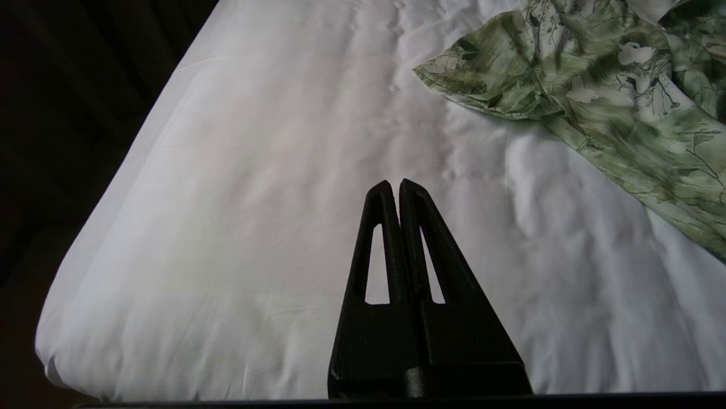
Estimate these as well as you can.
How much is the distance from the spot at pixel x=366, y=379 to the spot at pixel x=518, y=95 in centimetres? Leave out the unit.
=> 44.6
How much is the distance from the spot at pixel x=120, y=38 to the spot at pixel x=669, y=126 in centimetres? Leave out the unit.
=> 136.4
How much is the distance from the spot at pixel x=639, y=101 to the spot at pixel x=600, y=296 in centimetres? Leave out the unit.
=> 26.9
